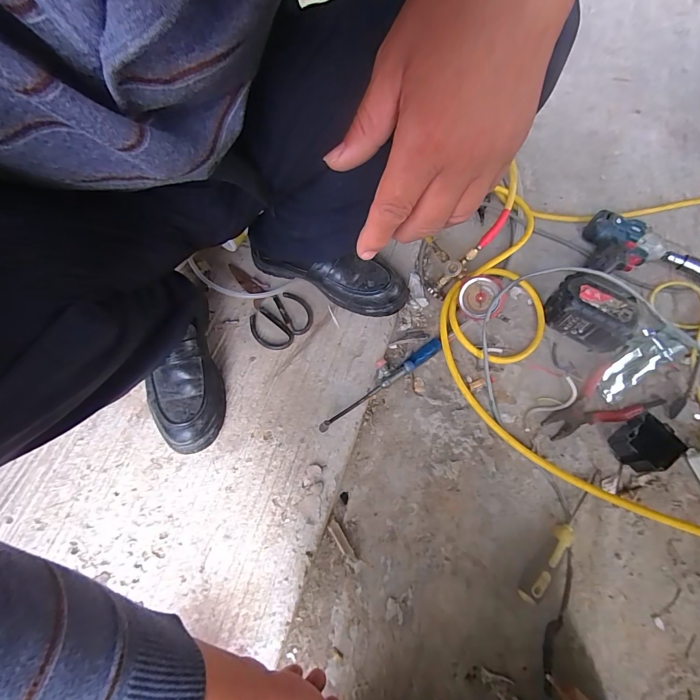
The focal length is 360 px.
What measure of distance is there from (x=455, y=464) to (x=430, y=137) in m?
0.461

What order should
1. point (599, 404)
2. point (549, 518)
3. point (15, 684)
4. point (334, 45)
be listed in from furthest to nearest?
point (599, 404) → point (549, 518) → point (334, 45) → point (15, 684)

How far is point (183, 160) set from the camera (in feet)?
0.831

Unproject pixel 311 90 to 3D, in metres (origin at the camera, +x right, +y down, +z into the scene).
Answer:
(-0.037, -0.246, 0.341)

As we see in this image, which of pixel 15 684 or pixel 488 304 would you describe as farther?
pixel 488 304

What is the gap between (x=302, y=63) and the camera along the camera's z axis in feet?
1.086

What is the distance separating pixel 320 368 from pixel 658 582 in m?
0.540

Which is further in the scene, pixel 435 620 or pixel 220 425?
pixel 220 425

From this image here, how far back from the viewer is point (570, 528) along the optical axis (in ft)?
1.584

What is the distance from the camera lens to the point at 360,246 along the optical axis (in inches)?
9.84

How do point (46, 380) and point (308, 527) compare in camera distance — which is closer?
point (46, 380)

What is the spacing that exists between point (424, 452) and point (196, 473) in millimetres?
339

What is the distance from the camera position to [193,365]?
1.736 ft

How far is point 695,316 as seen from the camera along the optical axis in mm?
615

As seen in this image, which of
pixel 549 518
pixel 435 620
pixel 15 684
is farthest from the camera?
pixel 549 518

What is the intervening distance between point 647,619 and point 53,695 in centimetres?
61.1

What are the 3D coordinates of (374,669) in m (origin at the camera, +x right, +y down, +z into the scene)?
(0.030, 0.393, 0.443)

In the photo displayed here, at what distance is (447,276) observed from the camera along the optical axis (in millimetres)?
614

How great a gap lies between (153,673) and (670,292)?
2.855 ft

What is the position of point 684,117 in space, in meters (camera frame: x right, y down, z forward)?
(0.783, -0.544, 0.843)

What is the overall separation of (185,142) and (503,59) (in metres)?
0.206

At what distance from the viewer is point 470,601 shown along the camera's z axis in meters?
0.463

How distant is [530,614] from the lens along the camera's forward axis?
0.452 m
